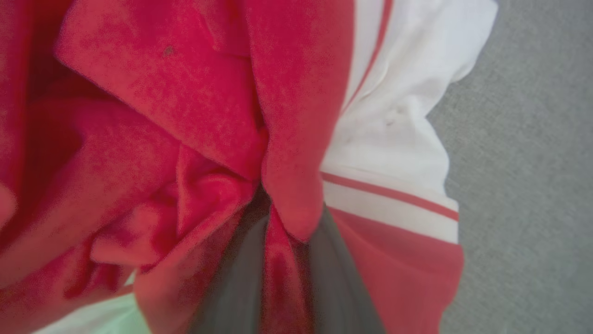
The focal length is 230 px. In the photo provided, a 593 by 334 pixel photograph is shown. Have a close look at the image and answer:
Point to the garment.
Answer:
[185,116]

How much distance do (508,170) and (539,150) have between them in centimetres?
1.9

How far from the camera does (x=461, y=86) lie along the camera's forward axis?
98mm

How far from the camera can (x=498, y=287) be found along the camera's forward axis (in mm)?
97

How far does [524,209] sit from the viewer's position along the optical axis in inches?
3.83

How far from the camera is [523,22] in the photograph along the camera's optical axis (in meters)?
0.10

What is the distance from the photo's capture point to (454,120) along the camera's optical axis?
9.7 centimetres

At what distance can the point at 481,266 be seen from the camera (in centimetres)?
9.7

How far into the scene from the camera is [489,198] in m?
0.10

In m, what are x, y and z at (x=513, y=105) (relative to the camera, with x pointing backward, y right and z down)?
(-0.098, 0.100, -0.025)

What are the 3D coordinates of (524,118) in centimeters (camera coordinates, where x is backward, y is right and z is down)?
(-9.8, 10.6, -1.9)

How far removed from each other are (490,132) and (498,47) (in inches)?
1.58

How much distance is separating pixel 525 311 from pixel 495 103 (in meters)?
0.10

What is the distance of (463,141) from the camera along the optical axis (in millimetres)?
97
